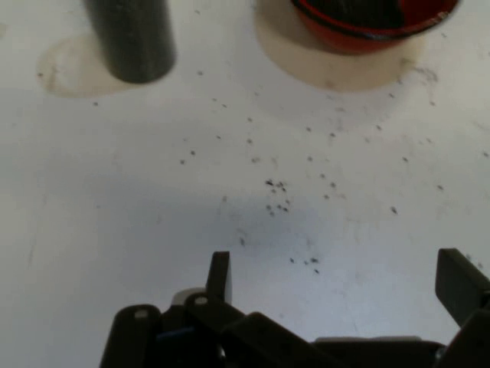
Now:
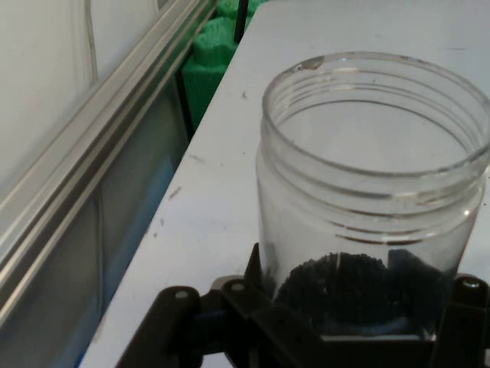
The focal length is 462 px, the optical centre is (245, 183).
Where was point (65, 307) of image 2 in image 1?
out of view
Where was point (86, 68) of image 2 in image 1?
out of view
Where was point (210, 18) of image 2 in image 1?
out of view
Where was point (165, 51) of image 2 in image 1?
out of view
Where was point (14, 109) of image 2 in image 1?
out of view
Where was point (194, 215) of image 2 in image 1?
out of view
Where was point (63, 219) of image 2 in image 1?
out of view
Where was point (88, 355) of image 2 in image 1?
out of view
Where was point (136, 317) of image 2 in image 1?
out of view
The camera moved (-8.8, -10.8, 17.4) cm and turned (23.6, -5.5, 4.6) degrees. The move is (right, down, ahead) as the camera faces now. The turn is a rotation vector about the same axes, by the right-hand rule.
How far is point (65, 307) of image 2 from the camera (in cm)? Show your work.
Same point in image 1: out of view, so can't triangulate
Depth: about 67.5 cm
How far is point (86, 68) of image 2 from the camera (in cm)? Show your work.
Same point in image 1: out of view, so can't triangulate
Depth: about 66.7 cm
